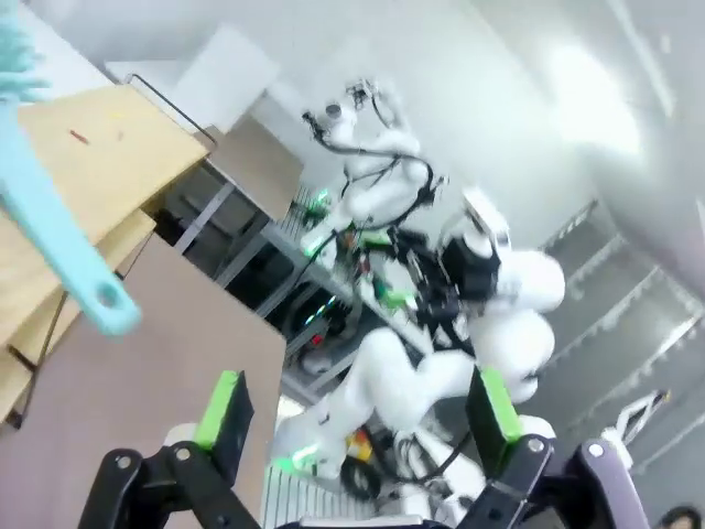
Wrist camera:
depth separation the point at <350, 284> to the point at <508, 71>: 0.8 meters
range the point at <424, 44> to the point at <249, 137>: 1.6 meters
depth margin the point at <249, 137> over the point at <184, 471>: 2.2 meters
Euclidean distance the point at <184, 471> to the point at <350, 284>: 2.0 meters
